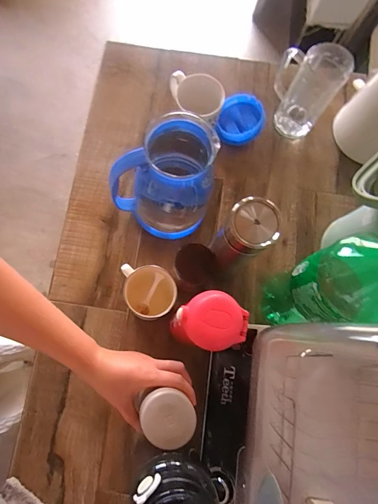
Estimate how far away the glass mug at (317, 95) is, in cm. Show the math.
Edge pixels: (343, 46), (278, 132)
Real size ≈ 20.8 cm
Size in pixels = sqrt((343 - 278)^2 + (132 - 46)^2) = 108 px
Focal length ≈ 310 px
Depth = focal length * real size / size in pixels = 310 * 20.8 / 108 = 59.7 cm
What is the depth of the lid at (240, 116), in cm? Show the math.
Edge pixels: (240, 93), (240, 146)
Real size ≈ 10.9 cm
Size in pixels = 146 - 93 = 53 px
Depth = focal length * real size / size in pixels = 310 * 10.9 / 53 = 63.8 cm
